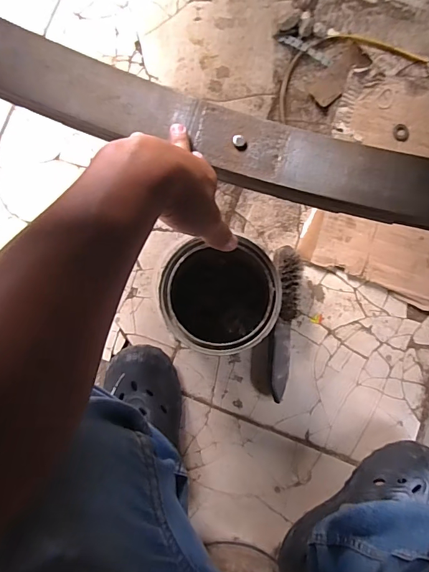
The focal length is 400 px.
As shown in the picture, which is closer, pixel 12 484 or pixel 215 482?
pixel 12 484

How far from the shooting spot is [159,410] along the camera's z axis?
0.567m

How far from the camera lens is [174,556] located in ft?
0.959

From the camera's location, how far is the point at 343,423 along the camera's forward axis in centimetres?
62.6

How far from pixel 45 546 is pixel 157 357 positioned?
374 mm

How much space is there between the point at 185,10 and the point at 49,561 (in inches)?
30.38

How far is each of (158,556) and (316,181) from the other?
0.350m

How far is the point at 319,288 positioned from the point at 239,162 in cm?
31.1

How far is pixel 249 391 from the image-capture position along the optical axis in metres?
0.631

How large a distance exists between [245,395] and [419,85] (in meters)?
0.576

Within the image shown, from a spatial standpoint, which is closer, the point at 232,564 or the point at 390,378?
the point at 232,564

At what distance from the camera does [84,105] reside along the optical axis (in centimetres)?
38.4

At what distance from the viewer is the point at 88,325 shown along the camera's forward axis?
222mm

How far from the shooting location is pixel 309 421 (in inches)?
24.61

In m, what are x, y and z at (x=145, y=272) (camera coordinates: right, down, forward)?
(-0.112, -0.021, 0.661)

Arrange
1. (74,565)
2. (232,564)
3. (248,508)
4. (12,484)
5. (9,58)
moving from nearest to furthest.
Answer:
(12,484) → (74,565) → (9,58) → (232,564) → (248,508)

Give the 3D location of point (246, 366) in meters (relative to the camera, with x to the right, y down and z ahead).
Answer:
(0.052, 0.128, 0.636)

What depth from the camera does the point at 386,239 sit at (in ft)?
2.143

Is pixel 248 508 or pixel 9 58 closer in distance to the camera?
pixel 9 58

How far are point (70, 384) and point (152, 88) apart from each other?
0.312 metres

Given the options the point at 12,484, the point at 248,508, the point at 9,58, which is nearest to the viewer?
the point at 12,484

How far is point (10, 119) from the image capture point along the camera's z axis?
26.59 inches

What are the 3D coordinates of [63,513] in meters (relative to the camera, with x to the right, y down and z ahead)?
(-0.085, 0.129, 0.228)
